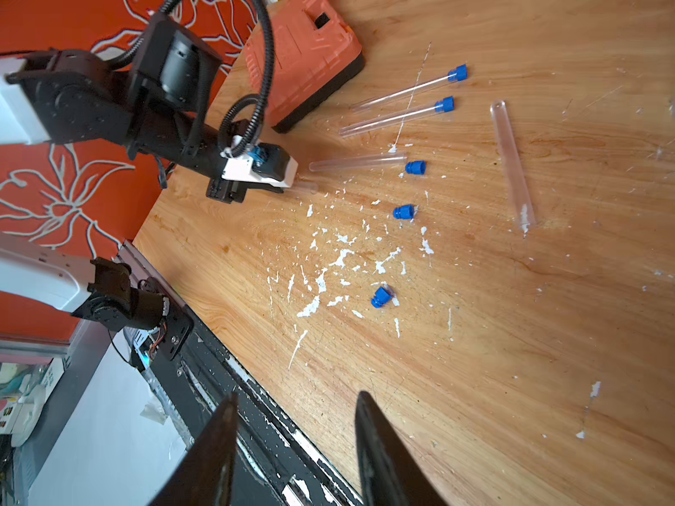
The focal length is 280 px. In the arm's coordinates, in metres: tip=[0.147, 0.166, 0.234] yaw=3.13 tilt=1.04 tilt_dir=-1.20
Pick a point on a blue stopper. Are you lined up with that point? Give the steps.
Blue stopper: pixel (403, 213)
Spot straight below the gripper: (428, 404)
Gap right in the image ≈ 0.009 m, after correcting for the viewing angle (in raw pixels, the point is left of the landing spot)
Gap up in the image ≈ 0.187 m
Image right, in the arm's axes = (cos(yaw), sin(yaw)) = (cos(3.13), sin(3.13)) = (-1.000, 0.012)
Image up, in the arm's axes = (-sin(yaw), cos(yaw)) = (-0.012, -1.000)
Move = gap right × image right + gap up × image up = 0.009 × (-1.000, 0.012) + 0.187 × (-0.012, -1.000) = (-0.011, -0.187) m
New position = tip + move = (0.147, 0.166) + (-0.011, -0.187) = (0.136, -0.021) m
Length of the move = √((-0.011)² + (-0.187)²) = 0.187 m
Lined up (within 0.02 m)? 0.187 ≥ 0.02, so no
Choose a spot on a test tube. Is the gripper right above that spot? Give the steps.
Test tube: pixel (442, 106)
Spot straight below the gripper: (428, 404)
Gap right in the image ≈ 0.077 m
Gap up in the image ≈ 0.313 m
Image right, in the arm's axes = (cos(yaw), sin(yaw)) = (cos(3.13), sin(3.13)) = (-1.000, 0.012)
Image up, in the arm's axes = (-sin(yaw), cos(yaw)) = (-0.012, -1.000)
Move = gap right × image right + gap up × image up = 0.077 × (-1.000, 0.012) + 0.313 × (-0.012, -1.000) = (-0.081, -0.312) m
New position = tip + move = (0.147, 0.166) + (-0.081, -0.312) = (0.066, -0.146) m
Length of the move = √((-0.081)² + (-0.312)²) = 0.322 m
Lined up (within 0.02 m)? 0.322 ≥ 0.02, so no
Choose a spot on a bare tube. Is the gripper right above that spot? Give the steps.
Bare tube: pixel (388, 159)
Spot straight below the gripper: (428, 404)
Gap right in the image ≈ 0.003 m
Gap up in the image ≈ 0.271 m
Image right, in the arm's axes = (cos(yaw), sin(yaw)) = (cos(3.13), sin(3.13)) = (-1.000, 0.012)
Image up, in the arm's axes = (-sin(yaw), cos(yaw)) = (-0.012, -1.000)
Move = gap right × image right + gap up × image up = 0.003 × (-1.000, 0.012) + 0.271 × (-0.012, -1.000) = (-0.006, -0.271) m
New position = tip + move = (0.147, 0.166) + (-0.006, -0.271) = (0.141, -0.105) m
Length of the move = √((-0.006)² + (-0.271)²) = 0.271 m
Lined up (within 0.02 m)? 0.271 ≥ 0.02, so no
